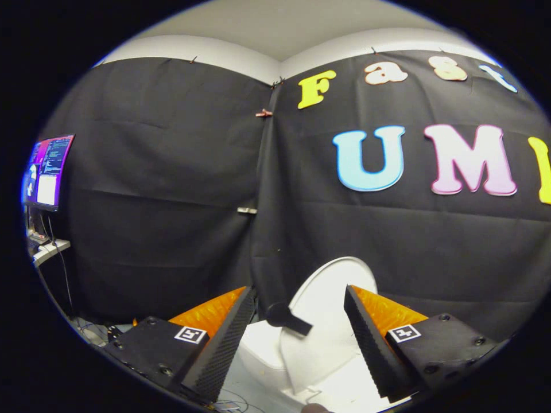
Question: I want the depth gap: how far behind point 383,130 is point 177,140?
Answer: ~15.8 cm

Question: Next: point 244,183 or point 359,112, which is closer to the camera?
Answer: point 359,112

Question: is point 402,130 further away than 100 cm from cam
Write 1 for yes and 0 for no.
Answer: 0

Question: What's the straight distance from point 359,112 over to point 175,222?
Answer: ~110.0 cm

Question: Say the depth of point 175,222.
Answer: ~82.8 cm

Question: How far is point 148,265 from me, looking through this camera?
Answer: ~71.6 cm

